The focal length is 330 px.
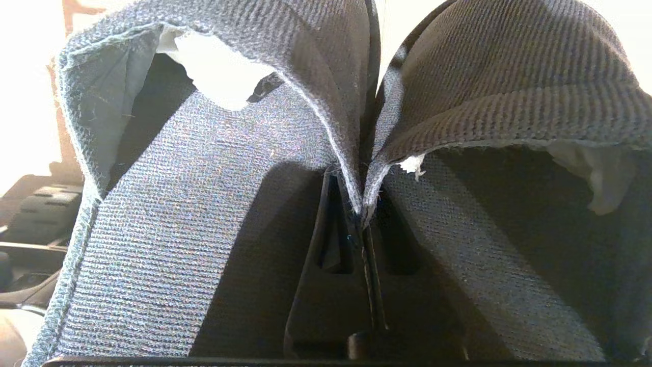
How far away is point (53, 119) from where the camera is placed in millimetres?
436

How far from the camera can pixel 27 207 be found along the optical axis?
1.298 ft

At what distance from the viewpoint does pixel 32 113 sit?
433mm

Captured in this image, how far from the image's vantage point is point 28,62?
40.8cm

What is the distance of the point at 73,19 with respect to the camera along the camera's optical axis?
39.5 cm

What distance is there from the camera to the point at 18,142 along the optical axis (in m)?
0.45

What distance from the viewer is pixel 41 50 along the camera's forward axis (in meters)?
0.40

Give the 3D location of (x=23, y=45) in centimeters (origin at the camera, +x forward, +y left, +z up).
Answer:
(40.0, 37.3, 17.4)

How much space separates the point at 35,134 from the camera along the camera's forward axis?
44.4 centimetres

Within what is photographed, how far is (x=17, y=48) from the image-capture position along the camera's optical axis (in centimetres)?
40.2
